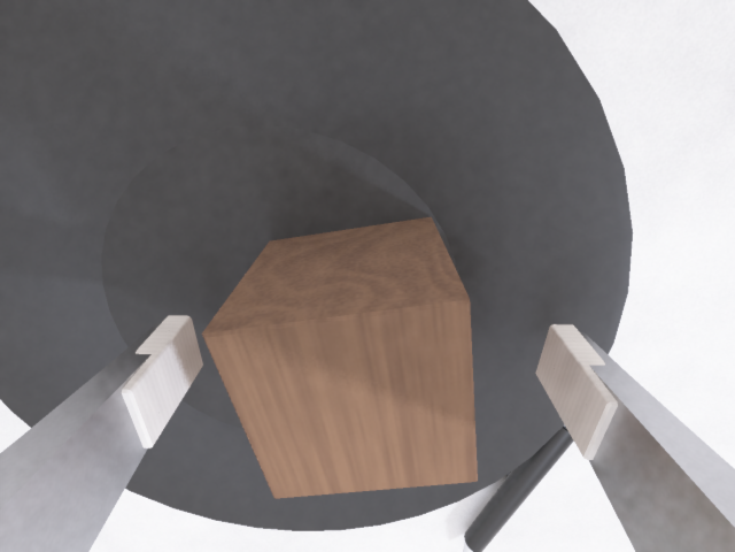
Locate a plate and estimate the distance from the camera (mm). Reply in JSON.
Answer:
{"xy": [285, 147], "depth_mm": 94}

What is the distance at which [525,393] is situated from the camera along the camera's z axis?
0.389 ft

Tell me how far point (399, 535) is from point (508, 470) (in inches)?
3.16

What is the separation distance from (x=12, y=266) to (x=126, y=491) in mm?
120

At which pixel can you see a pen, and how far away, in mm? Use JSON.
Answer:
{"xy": [515, 492], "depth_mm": 147}

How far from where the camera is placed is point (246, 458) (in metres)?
0.141

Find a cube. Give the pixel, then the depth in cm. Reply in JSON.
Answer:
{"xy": [351, 361], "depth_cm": 6.5}

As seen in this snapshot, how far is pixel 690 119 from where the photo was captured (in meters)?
0.093

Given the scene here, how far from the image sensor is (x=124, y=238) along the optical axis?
106mm

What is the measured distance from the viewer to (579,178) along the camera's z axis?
0.086 metres

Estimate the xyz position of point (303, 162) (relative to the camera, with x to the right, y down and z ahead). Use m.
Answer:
(-0.017, -0.030, 0.095)

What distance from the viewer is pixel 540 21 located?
0.235ft

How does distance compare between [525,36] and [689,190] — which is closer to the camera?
[525,36]

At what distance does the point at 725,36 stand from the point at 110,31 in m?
0.139

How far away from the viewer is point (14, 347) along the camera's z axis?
0.114 meters

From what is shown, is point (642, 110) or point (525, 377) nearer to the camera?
point (642, 110)

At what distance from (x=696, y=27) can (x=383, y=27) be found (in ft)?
0.243

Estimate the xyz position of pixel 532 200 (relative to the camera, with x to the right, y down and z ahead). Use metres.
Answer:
(0.041, -0.019, 0.091)

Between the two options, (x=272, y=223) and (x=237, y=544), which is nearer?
(x=272, y=223)

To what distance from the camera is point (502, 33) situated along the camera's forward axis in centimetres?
7.3
